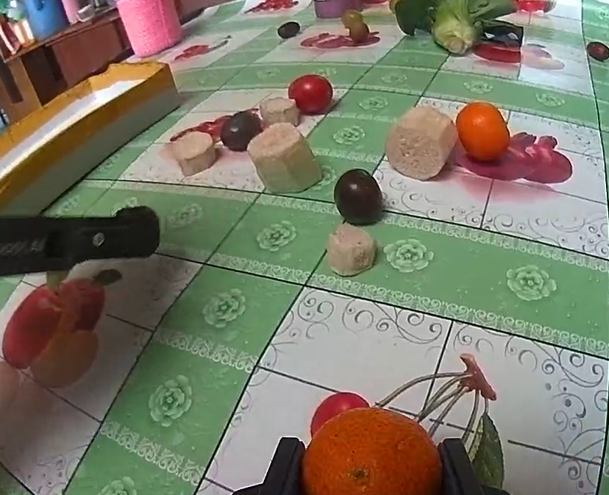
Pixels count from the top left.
[request] From the camera, how far is point [360, 316]?
A) 21 millimetres
B) 184 millimetres
C) 89 millimetres
D) 43 millimetres
[reply] B
[request] Can you tell if point [176, 419] is more than 70 millimetres away from the camera?
A) Yes
B) No
[reply] A
[request] Estimate depth: point [194, 213].
A) 1211 millimetres
B) 568 millimetres
C) 266 millimetres
[reply] C
